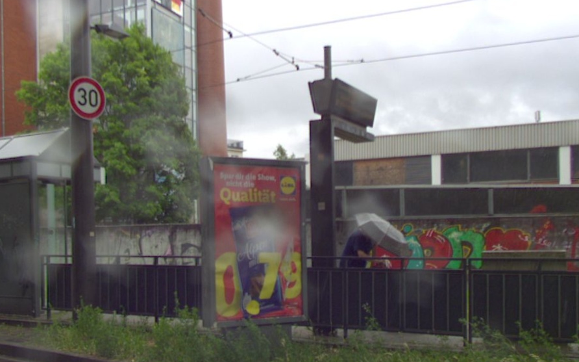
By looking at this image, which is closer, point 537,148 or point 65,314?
point 65,314

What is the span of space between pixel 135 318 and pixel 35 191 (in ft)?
10.1

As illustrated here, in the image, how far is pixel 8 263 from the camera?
10.3 metres

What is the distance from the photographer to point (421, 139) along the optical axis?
24.0 m

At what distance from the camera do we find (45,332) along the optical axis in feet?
27.8

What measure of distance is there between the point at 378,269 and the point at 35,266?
560 cm

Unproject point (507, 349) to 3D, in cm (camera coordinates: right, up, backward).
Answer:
(203, -154, -621)

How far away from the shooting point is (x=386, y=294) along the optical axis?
7656 mm

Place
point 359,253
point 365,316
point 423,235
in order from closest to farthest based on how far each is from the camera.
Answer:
point 365,316 < point 359,253 < point 423,235

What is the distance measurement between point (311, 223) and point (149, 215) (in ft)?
80.4

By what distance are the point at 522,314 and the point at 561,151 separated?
16.7 meters

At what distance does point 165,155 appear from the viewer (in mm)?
33760

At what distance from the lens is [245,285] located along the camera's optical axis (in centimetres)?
717

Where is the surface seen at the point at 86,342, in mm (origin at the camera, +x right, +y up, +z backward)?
(-2622, -2024, -8020)

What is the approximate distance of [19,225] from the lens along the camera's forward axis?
10.2 m

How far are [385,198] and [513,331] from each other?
1076cm

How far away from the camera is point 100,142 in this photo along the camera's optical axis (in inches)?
1249

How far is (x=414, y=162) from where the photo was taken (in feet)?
78.8

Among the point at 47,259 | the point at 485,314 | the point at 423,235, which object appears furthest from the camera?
the point at 423,235

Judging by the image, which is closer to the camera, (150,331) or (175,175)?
(150,331)

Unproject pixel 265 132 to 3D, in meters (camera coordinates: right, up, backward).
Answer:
(-0.29, 0.52, -7.39)

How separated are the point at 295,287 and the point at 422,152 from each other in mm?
17138

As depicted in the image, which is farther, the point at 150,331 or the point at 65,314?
the point at 65,314
